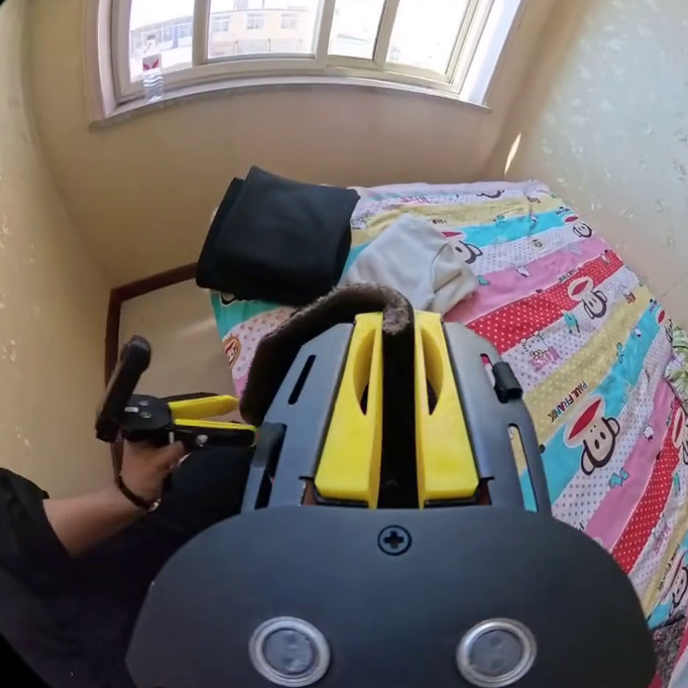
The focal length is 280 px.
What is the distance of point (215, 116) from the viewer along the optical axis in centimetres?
79.1

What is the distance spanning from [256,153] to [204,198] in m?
0.291

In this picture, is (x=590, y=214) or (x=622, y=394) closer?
(x=622, y=394)

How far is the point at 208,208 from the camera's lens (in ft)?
3.592

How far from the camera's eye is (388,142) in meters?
1.117

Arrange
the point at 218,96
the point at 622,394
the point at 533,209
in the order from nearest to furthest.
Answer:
the point at 622,394 < the point at 218,96 < the point at 533,209

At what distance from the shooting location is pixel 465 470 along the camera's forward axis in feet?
0.201

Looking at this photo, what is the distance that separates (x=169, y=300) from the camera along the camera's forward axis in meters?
1.256

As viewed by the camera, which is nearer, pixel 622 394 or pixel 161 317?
pixel 622 394

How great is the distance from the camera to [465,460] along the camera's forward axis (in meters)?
0.063

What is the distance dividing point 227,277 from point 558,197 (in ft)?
5.352

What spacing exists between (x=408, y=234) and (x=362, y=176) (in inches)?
30.81

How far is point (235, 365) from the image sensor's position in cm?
53.9

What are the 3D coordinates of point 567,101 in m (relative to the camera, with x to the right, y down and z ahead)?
(1.101, -1.263, 0.789)

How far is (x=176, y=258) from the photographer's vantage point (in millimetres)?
1210

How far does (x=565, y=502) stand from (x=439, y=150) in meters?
1.604

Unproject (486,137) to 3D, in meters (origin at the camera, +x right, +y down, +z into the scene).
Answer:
(0.788, -1.203, 1.213)

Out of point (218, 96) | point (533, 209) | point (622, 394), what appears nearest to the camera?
point (622, 394)

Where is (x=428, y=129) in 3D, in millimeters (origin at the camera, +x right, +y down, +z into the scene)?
(380, -1067, 1103)

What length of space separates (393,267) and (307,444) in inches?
23.01

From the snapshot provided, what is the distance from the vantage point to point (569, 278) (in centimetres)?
77.5

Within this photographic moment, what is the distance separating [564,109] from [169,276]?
2227 mm
